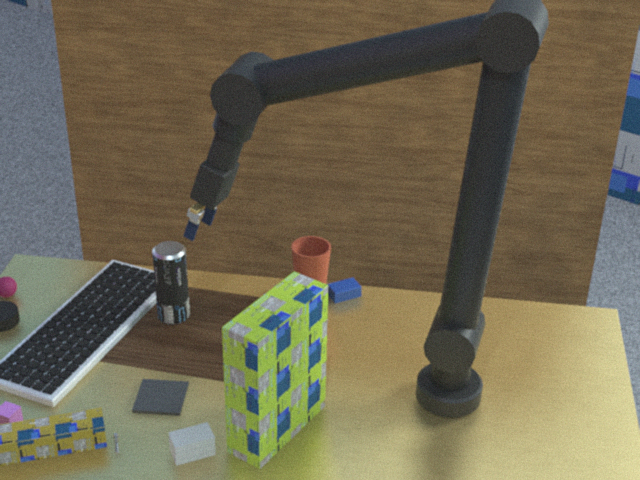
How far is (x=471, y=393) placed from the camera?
59.30 inches

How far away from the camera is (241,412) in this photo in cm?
138.4

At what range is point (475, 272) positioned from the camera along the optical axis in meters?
1.394

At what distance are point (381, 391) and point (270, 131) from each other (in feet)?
2.235

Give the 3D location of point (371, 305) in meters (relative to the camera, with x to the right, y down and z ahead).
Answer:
(0.087, 0.111, 1.748)

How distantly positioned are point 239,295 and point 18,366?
38.9cm

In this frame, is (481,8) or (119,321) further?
(481,8)

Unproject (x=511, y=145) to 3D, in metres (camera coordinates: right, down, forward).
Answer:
(0.241, -0.119, 1.298)

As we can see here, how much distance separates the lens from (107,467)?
55.69 inches

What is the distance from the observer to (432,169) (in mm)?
2036

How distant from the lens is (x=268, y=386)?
1.361 meters

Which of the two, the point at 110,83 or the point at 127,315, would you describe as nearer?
the point at 127,315

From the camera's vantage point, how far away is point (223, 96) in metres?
1.370

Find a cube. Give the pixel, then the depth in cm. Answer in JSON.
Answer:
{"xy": [10, 413], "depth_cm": 146.4}

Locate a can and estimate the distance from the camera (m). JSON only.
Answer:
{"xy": [171, 282], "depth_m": 1.642}

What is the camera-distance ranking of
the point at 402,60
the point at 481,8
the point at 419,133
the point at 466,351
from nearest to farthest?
the point at 402,60 < the point at 466,351 < the point at 481,8 < the point at 419,133

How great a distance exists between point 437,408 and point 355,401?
12.4cm

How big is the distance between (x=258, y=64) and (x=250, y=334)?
0.361 meters

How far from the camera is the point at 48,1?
5557mm
